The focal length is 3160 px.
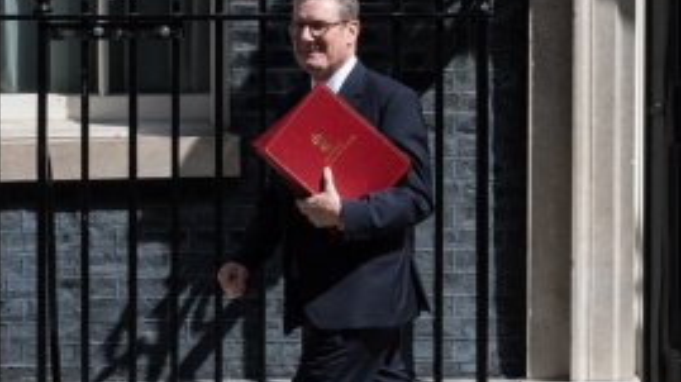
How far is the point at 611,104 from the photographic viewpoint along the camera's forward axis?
10022 millimetres

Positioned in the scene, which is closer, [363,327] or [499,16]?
[363,327]

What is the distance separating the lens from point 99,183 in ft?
33.2

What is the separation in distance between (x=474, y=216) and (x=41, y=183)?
1479 millimetres

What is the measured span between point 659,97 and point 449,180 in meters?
0.83

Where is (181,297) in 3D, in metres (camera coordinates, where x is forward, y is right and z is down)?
(10.16, -0.51, 0.34)

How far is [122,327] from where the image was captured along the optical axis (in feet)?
33.3

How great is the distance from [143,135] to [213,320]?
0.65 meters

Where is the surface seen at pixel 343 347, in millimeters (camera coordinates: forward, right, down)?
(8406, 7, 418)

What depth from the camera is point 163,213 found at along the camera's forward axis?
10160mm

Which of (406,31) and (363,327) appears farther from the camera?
(406,31)

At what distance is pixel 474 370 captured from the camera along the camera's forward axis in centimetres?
1017

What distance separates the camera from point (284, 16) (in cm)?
947

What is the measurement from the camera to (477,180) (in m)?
9.70

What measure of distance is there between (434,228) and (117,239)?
104 cm

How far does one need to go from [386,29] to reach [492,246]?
78 cm

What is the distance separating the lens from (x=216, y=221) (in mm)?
9678

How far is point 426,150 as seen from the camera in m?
8.56

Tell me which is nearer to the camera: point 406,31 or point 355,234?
point 355,234

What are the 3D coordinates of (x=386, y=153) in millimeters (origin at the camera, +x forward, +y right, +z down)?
(8353, 120, -100)

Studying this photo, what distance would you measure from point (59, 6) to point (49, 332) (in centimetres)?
116
